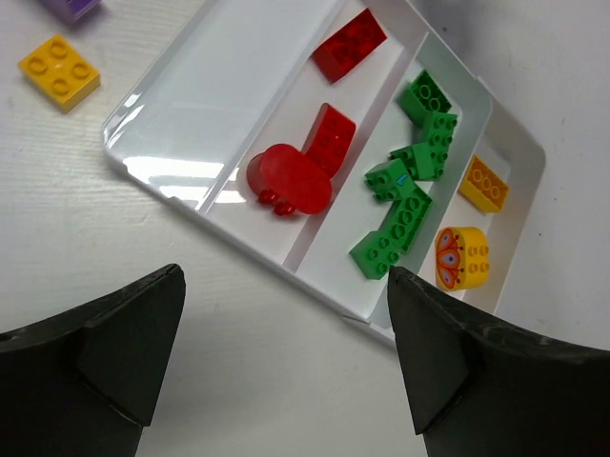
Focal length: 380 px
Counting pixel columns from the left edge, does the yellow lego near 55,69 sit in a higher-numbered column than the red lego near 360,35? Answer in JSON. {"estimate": "no"}
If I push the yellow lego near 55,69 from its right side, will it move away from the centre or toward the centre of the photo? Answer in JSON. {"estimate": "away from the centre"}
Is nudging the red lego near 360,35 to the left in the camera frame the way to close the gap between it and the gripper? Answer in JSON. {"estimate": "yes"}
